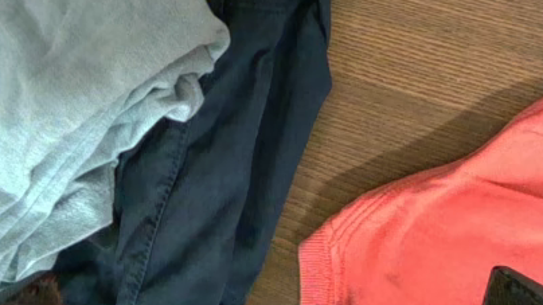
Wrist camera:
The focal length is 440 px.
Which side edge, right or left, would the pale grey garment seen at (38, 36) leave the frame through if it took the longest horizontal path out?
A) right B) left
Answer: A) right
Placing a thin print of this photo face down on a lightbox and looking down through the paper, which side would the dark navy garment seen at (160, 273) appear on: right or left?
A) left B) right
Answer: B) right
